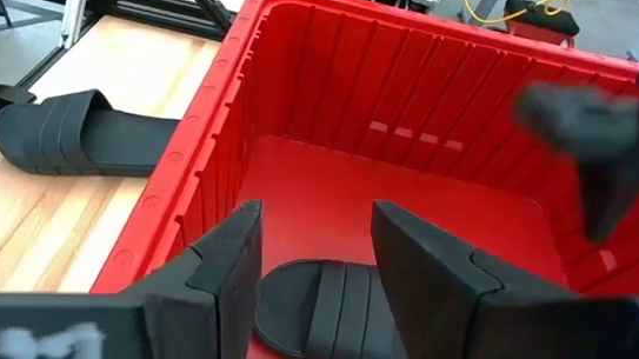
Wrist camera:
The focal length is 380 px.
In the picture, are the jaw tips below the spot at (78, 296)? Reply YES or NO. NO.
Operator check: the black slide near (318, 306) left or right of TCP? Pretty sure it's right.
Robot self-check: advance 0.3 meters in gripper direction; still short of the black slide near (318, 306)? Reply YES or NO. NO
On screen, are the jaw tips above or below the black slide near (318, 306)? The jaw tips appear above the black slide near (318, 306) in the 2D image.
